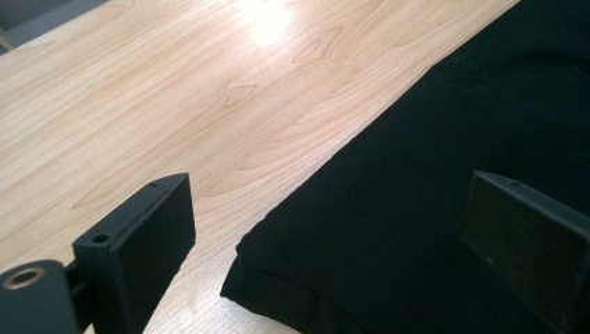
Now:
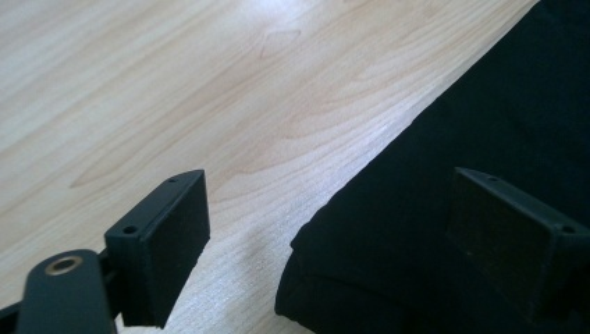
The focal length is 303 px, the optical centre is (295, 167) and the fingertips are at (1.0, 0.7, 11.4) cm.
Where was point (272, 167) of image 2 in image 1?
[228, 192]
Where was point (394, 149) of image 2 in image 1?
[317, 178]
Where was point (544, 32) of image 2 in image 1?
[433, 90]
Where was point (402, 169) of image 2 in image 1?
[321, 192]
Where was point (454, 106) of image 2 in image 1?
[361, 145]
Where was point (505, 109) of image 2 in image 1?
[399, 147]
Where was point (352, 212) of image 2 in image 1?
[283, 224]
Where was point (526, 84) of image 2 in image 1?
[416, 128]
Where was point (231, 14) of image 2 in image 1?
[203, 72]
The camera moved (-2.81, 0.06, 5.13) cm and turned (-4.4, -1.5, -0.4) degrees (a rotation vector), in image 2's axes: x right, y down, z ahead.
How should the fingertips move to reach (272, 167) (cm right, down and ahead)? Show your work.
Match in image 1: (228, 192)
Lens distortion: small
Corrected for the turn = (228, 192) rotated by (4.4, 1.5, 0.4) degrees = (236, 168)
Disparity in x = 236 - 272 = -36 px
Pixels from centre = 236 - 295 = -59 px
Depth = (focal length × move right - pixels from centre × move ahead) / disparity = (303 × (-2.81) - (-59) × 5.13) / (-36) = (-851.43 - (-302.67)) / (-36) = -548.76 / (-36) = 15.2 cm
Right of the camera = (x - centre x) × depth / focal length = (272 - 295) × 15.2 / 303 = -1.2 cm
Down from the camera = (y - centre y) × depth / focal length = (167 - 167) × 15.2 / 303 = 0.0 cm
Offset = (right, down, depth) - fingertips = (-1.2, 0.0, 15.2) - (1.0, 0.7, 11.4) = (-2.2, -0.7, 3.8) cm
Would closing now pinch that exact spot? no
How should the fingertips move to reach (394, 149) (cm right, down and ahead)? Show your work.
Match in image 1: (317, 178)
Lens distortion: small
Corrected for the turn = (317, 178) rotated by (4.4, 1.5, 0.4) degrees = (325, 155)
Disparity in x = 325 - 394 = -69 px
Pixels from centre = 325 - 295 = 30 px
Depth = (focal length × move right - pixels from centre × move ahead) / disparity = (303 × (-2.81) - 30 × 5.13) / (-69) = (-851.43 - 153.9) / (-69) = -1005.33 / (-69) = 14.6 cm
Right of the camera = (x - centre x) × depth / focal length = (394 - 295) × 14.6 / 303 = 4.8 cm
Down from the camera = (y - centre y) × depth / focal length = (149 - 167) × 14.6 / 303 = -0.9 cm
Offset = (right, down, depth) - fingertips = (4.8, -0.9, 14.6) - (1.0, 0.7, 11.4) = (3.8, -1.6, 3.2) cm
Would closing now pinch that exact spot? no
